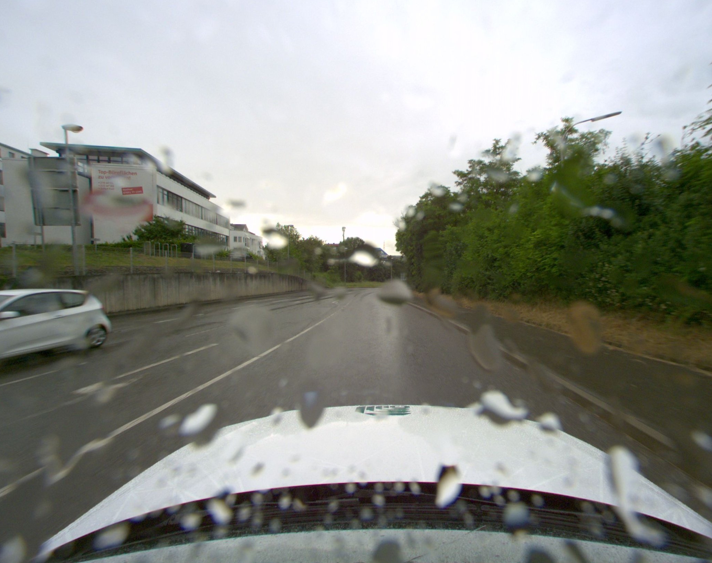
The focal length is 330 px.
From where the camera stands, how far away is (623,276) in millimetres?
7162

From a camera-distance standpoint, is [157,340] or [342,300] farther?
[342,300]

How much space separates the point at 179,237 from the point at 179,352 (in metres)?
31.6

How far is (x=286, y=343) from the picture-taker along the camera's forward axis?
27.6ft

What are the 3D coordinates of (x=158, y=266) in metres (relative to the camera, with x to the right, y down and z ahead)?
(-11.84, -0.91, 21.01)

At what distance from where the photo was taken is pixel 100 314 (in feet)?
29.0

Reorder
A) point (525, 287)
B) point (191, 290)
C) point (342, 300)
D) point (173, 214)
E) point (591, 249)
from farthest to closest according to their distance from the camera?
point (173, 214), point (342, 300), point (191, 290), point (525, 287), point (591, 249)

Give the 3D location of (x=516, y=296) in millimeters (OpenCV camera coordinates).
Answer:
(6799, 633, 13675)

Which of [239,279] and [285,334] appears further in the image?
[239,279]

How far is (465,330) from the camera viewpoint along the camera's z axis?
9424 mm

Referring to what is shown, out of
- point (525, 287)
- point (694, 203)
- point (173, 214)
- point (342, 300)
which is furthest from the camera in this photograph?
point (173, 214)

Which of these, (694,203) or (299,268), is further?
(299,268)

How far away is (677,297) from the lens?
6124mm

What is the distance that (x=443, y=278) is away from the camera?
24.7 meters

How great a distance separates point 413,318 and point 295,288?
1223 inches

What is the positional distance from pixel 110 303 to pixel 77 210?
8439 mm

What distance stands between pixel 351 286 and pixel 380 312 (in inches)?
2120

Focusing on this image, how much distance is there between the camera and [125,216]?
3715cm

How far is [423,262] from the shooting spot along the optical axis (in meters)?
31.2

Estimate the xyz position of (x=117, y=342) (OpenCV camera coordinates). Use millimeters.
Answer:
(-6289, 1591, 9359)

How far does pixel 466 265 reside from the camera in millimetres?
18830

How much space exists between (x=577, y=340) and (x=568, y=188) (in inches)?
217

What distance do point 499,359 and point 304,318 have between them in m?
9.08
